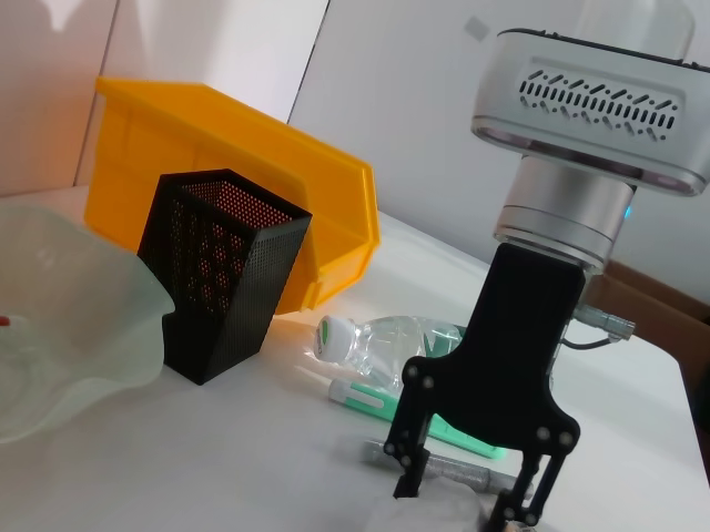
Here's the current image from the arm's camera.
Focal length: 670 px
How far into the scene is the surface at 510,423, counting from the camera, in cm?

30 cm.

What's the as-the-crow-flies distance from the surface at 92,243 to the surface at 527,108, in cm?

26 cm.

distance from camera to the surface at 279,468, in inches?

15 in.

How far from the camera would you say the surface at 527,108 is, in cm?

27 cm.

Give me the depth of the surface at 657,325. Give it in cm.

250 cm.

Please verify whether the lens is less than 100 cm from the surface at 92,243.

Yep.

